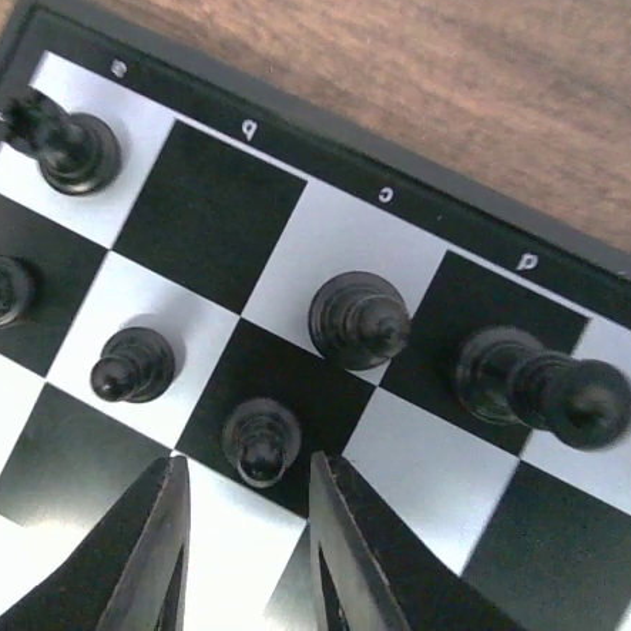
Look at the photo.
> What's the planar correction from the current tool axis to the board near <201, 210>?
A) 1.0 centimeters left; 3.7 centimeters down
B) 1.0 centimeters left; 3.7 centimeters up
B)
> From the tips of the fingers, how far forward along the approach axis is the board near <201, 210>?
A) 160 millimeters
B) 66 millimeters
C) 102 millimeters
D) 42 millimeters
D)
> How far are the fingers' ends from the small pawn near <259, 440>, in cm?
0.9 centimeters.
